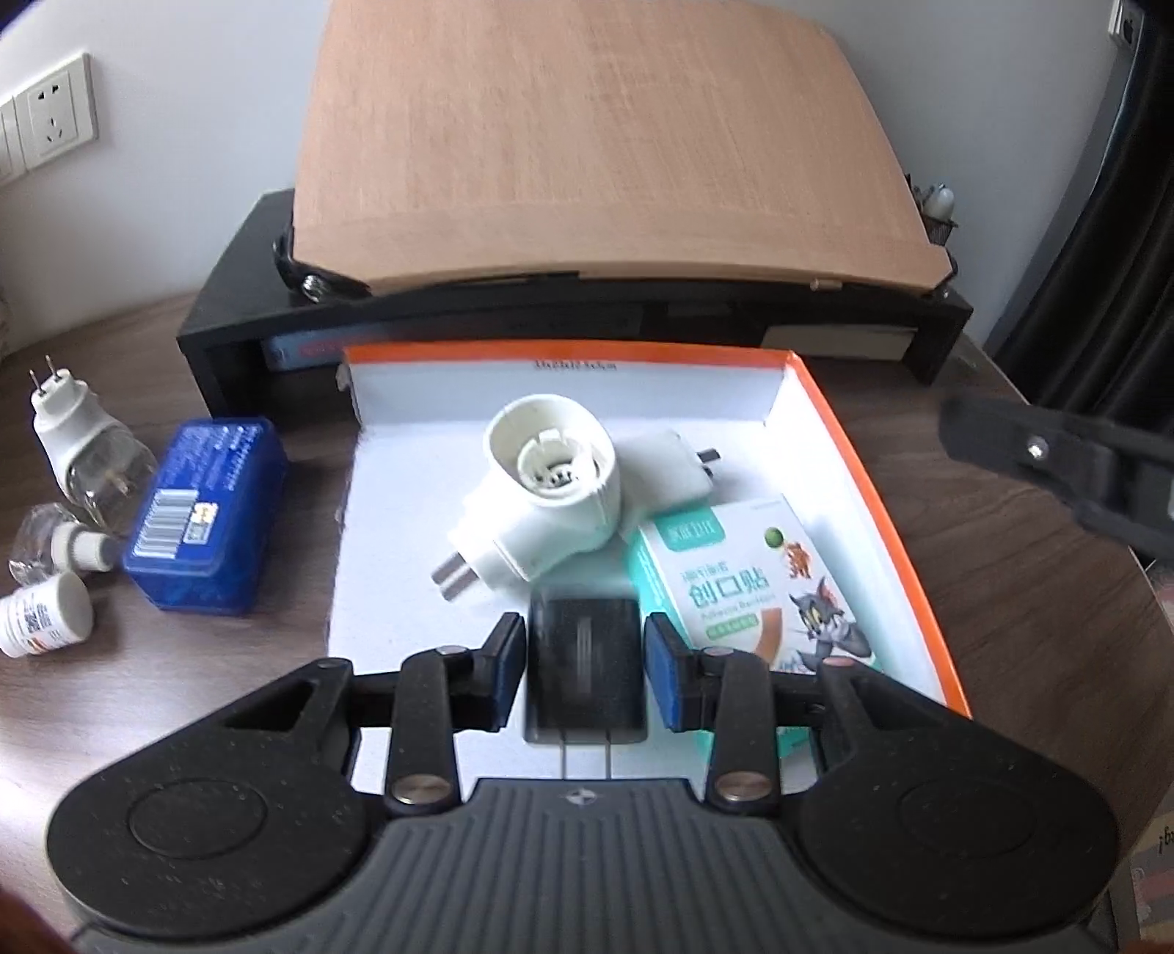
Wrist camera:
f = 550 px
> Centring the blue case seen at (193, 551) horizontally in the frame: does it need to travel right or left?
right
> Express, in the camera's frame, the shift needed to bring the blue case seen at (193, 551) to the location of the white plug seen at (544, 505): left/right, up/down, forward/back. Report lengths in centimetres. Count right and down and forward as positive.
+14.5, -1.9, +0.4
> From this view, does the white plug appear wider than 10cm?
no
